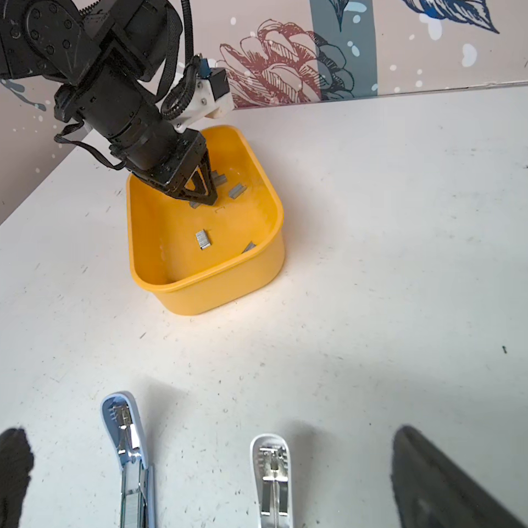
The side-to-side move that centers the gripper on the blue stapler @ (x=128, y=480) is 6 centimeters left.
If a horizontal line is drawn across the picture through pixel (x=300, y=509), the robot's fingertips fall above it.
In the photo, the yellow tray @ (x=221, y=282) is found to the right of the gripper.
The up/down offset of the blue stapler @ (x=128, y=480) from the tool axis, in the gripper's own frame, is 20 centimeters down.
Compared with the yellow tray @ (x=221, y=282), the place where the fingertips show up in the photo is lower.
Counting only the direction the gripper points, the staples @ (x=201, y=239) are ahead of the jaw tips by 34 centimeters.
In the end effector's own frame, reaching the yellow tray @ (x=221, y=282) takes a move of 1 centimeter right, 11 centimeters down and 23 centimeters forward.
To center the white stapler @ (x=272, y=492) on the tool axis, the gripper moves 4 centimeters right and 17 centimeters down.
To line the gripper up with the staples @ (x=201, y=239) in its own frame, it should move 1 centimeter left and 12 centimeters down.
